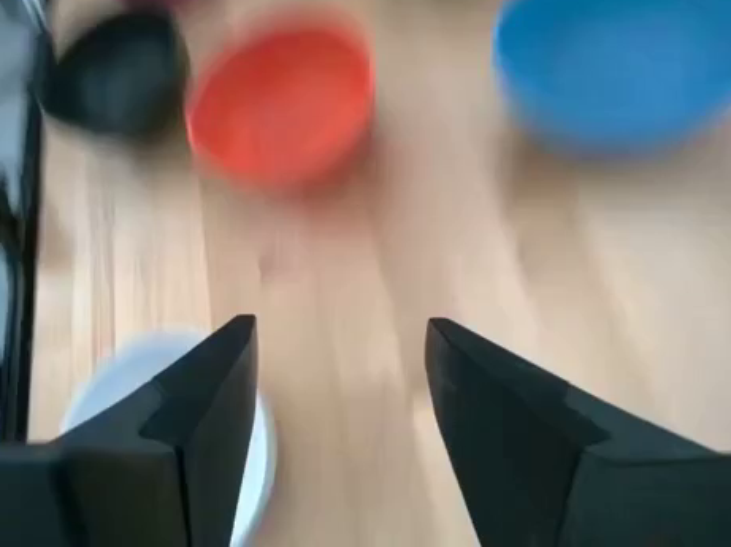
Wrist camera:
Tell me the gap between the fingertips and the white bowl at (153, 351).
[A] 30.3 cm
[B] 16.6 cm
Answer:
[A] 30.3 cm
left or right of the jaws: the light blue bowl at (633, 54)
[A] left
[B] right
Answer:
[B] right
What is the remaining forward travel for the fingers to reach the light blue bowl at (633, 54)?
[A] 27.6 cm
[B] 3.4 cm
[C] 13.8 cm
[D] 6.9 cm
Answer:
[A] 27.6 cm
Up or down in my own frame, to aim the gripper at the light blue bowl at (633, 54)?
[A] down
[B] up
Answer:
[B] up
